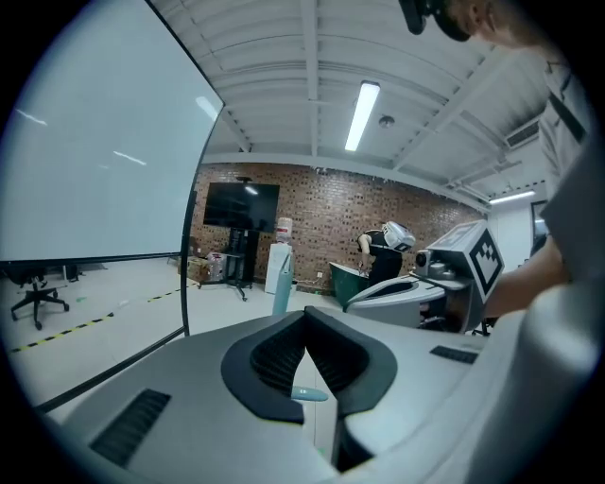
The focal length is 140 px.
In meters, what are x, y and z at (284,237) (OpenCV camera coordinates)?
(-0.302, -0.047, 2.299)

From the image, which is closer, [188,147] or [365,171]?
[188,147]

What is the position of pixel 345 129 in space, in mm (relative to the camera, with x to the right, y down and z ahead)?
(696, -1804, 1929)

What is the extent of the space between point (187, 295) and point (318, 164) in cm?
302.6

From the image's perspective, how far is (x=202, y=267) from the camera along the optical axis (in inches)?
80.71

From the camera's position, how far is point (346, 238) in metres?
2.537

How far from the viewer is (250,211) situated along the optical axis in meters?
1.923

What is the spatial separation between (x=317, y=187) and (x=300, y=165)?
55.8 centimetres

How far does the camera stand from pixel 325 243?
100.90 inches

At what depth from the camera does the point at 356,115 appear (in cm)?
121.4

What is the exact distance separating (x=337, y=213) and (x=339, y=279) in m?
1.188

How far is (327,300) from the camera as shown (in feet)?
7.675

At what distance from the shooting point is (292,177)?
2586 mm

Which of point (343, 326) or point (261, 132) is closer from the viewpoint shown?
point (343, 326)

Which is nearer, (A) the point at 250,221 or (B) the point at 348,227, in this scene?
(A) the point at 250,221

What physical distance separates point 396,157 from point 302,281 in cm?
301.0

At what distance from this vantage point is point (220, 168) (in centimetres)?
266.0
